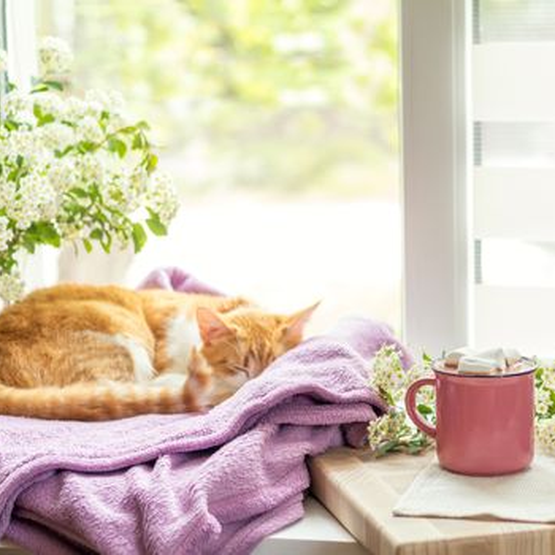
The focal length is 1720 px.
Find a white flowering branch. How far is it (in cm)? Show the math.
Location: (394, 398)
Endpoints: (394, 346), (400, 451)
Size in pixels = √((400 − 394)² + (451 − 346)²) = 105 px
Real size ≈ 9.5 cm
Depth = focal length × real size ÷ size in pixels = 1720 × 9.5 ÷ 105 = 155.6 cm
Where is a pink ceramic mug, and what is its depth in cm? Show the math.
Location: (481, 419)
Endpoints: (406, 397), (533, 436)
Size in pixels = √((533 − 406)² + (436 − 397)²) = 133 px
Real size ≈ 11.1 cm
Depth = focal length × real size ÷ size in pixels = 1720 × 11.1 ÷ 133 = 143.5 cm
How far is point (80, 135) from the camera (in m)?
1.732
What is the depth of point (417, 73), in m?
1.772
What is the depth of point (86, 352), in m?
1.718
